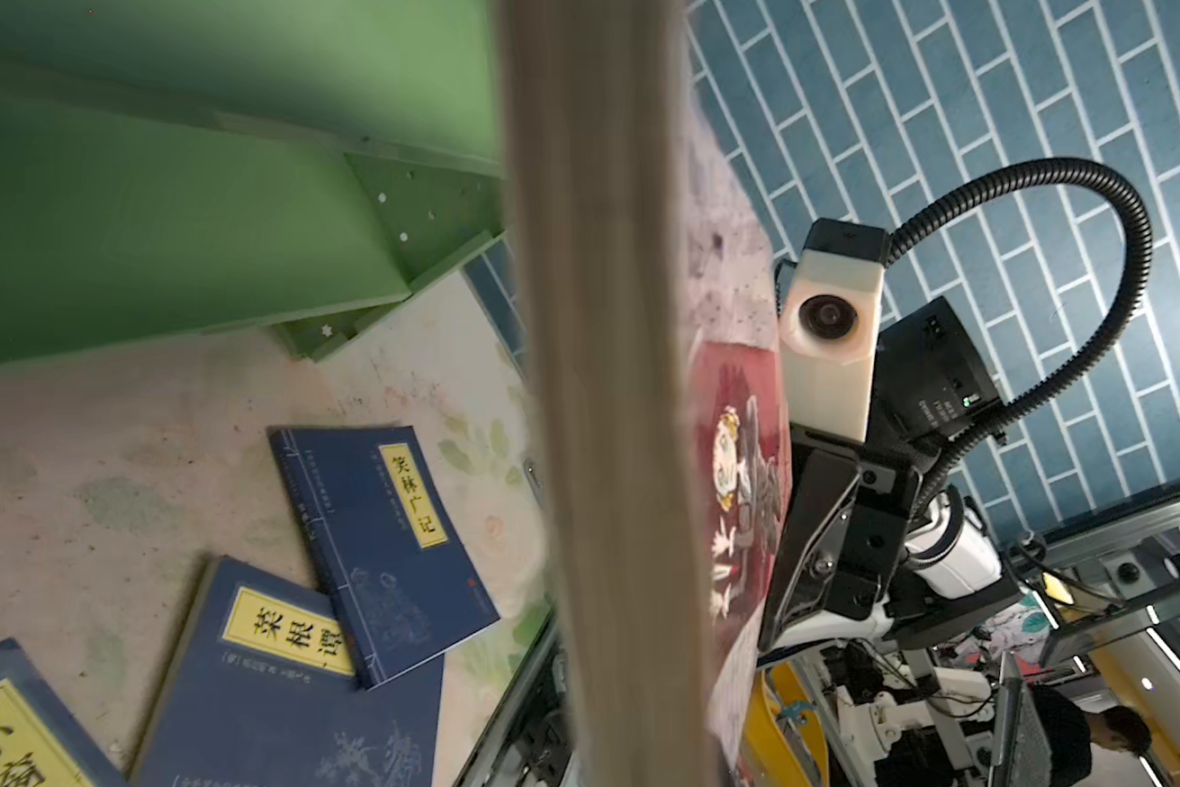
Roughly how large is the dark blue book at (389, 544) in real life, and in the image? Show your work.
Real span ≈ 18.5 cm
Edges: (345, 428), (433, 657)
Span in pixels = sqrt((433 - 345)^2 + (657 - 428)^2) = 245 px
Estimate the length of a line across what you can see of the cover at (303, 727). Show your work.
Real span ≈ 18.5 cm
Edges: (167, 680), (432, 773)
Span in pixels = sqrt((432 - 167)^2 + (773 - 680)^2) = 281 px
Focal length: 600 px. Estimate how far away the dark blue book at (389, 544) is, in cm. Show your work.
Distance = focal length * real span / span in pixels = 600 * 18.5 / 245 = 45.3 cm
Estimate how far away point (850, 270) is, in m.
0.195
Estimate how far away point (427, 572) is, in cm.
49.7
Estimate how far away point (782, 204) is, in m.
0.744
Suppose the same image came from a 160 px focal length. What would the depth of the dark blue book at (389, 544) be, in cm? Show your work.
Distance = focal length * real span / span in pixels = 160 * 18.5 / 245 = 12.1 cm
